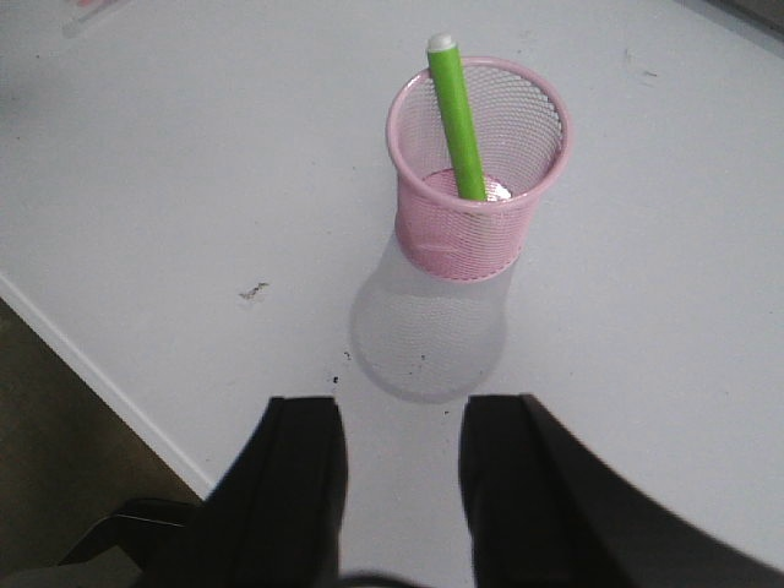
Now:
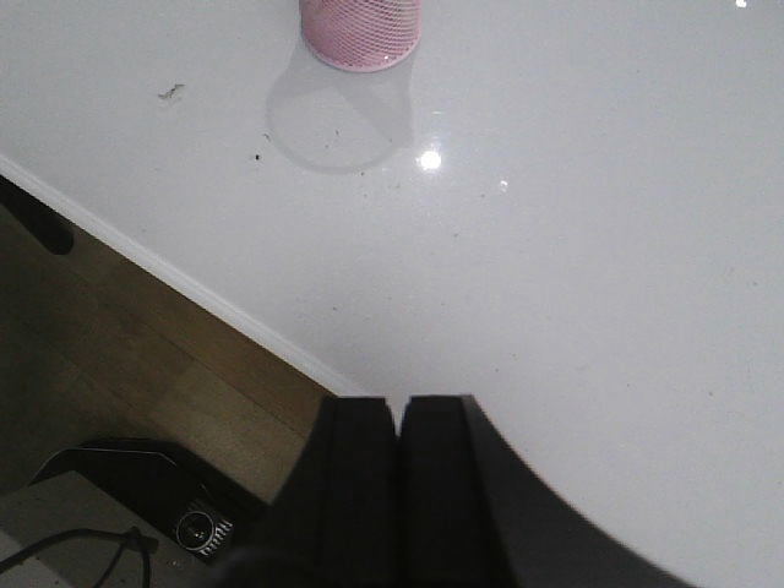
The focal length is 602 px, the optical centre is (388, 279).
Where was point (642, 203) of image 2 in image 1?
[766, 482]
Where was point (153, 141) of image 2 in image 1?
[230, 347]
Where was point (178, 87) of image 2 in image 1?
[262, 286]
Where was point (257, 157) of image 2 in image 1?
[335, 379]
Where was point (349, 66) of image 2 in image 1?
[443, 278]
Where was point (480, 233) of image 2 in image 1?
hidden
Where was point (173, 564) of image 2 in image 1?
out of view
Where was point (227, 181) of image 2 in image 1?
hidden
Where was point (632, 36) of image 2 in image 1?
[763, 262]
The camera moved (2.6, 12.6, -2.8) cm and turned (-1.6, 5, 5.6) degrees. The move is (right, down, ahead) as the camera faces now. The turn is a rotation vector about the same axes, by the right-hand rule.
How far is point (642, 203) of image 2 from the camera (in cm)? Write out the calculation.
Match in image 1: (766, 482)
Lens distortion: small
Corrected for the turn = (766, 482) rotated by (1.6, -5, -5.6) degrees = (710, 421)
Parallax in y = 421 - 203 = 218 px
Pixels from centre = 421 - 279 = 142 px
Depth = (focal length * move down - pixels from centre * move ahead) / parallax = (602 * 12.6 - 142 * (-2.8)) / 218 = (7585.2 - (-397.6)) / 218 = 7982.8 / 218 = 36.6 cm
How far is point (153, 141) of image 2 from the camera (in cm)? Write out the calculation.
Match in image 1: (230, 347)
Lens distortion: small
Corrected for the turn = (230, 347) rotated by (1.6, -5, -5.6) degrees = (180, 350)
Parallax in y = 350 - 141 = 209 px
Pixels from centre = 350 - 279 = 71 px
Depth = (focal length * move down - pixels from centre * move ahead) / parallax = (602 * 12.6 - 71 * (-2.8)) / 209 = (7585.2 - (-198.8)) / 209 = 7784 / 209 = 37.2 cm
